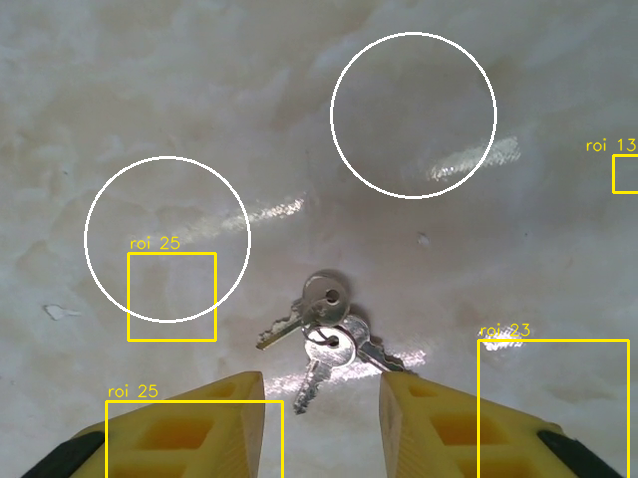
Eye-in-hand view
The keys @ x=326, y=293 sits 147 millimeters from the camera.
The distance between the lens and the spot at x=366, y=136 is 135 millimeters.
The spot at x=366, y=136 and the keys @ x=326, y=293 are 58 millimeters apart.
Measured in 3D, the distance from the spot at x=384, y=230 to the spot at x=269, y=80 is 66 millimeters.
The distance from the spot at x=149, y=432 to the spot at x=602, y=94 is 154 millimeters.
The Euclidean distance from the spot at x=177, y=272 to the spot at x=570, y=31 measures 158 millimeters.
